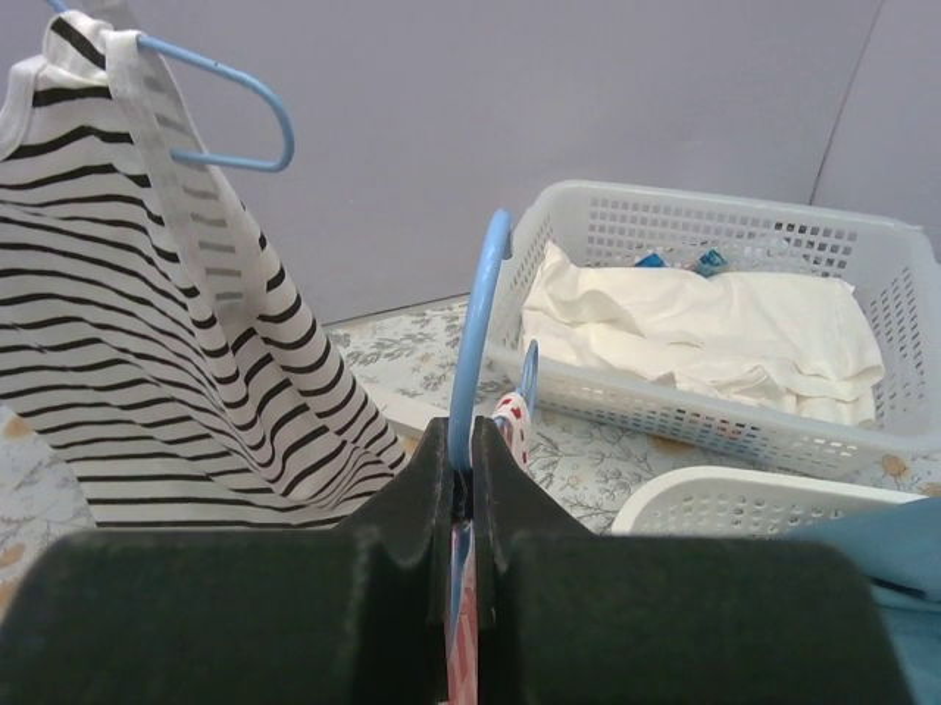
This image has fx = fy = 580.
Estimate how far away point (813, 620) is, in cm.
3.1
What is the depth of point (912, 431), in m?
0.39
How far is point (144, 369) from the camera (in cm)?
37.4
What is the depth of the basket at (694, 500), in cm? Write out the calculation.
True span ≈ 16.0 cm
Opposite edges: (629, 499), (889, 506)
Span in pixels = √((889 − 629)² + (506 − 499)²) = 260 px
Distance from the camera = focal length × true span / span in pixels = 580 × 16.0 / 260 = 35.7 cm
